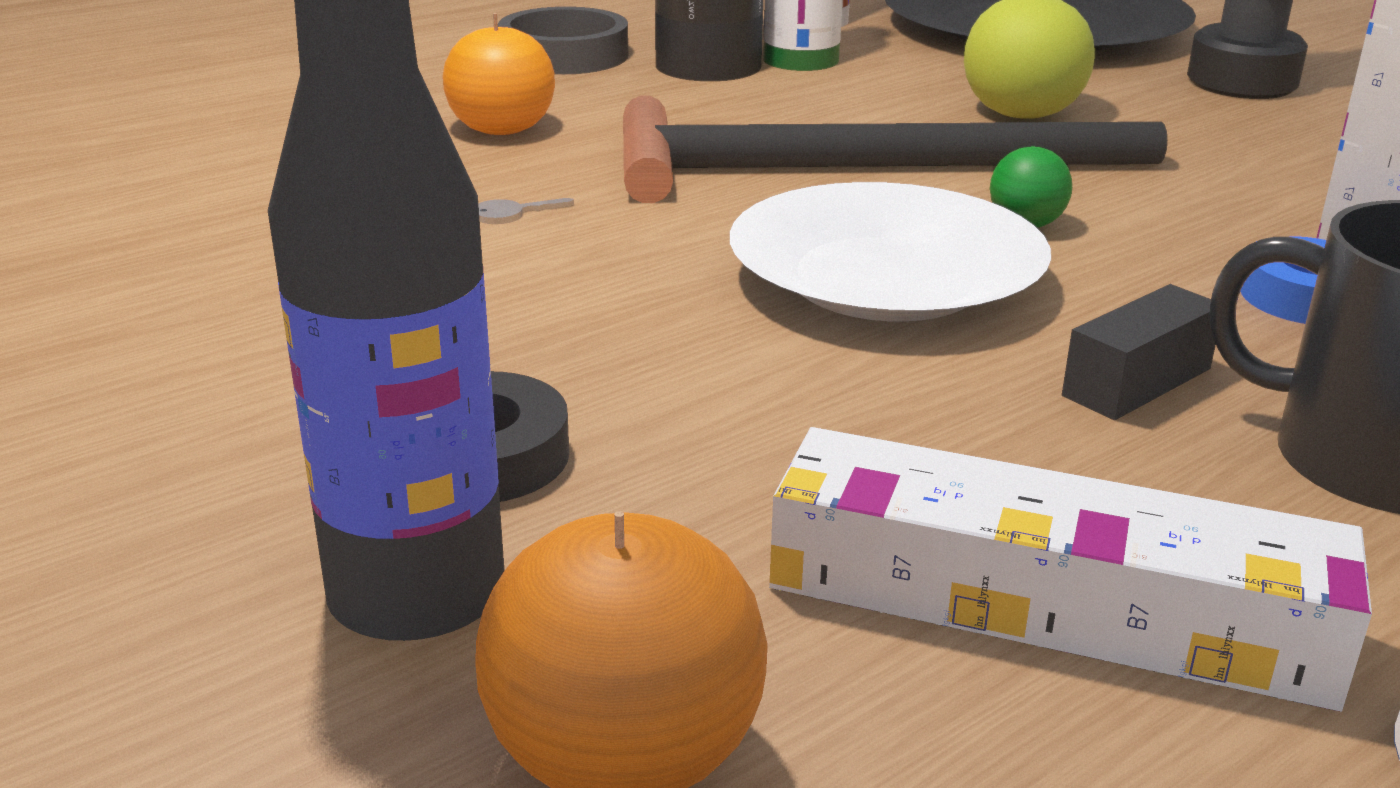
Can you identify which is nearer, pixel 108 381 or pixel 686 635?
pixel 686 635

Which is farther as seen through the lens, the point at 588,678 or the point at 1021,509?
the point at 1021,509

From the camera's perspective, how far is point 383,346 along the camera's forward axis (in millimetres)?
400

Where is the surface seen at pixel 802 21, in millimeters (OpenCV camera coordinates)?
(72, -260, 984)

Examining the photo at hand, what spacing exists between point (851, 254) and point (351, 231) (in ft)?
1.219

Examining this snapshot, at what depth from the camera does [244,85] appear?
0.958 m

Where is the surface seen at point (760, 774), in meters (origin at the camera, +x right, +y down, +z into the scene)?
(0.017, 0.109, 0.402)

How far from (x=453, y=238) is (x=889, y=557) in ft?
0.565

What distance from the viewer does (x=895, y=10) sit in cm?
107.6

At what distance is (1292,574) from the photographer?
1.389 feet

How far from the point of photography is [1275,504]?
0.526m

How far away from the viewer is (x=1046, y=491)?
46.1 centimetres

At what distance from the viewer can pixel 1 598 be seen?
1.538ft

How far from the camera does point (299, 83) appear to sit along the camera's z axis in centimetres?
38.6

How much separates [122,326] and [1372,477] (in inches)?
20.85

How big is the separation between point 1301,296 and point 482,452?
1.352 feet

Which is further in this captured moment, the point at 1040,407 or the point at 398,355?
the point at 1040,407
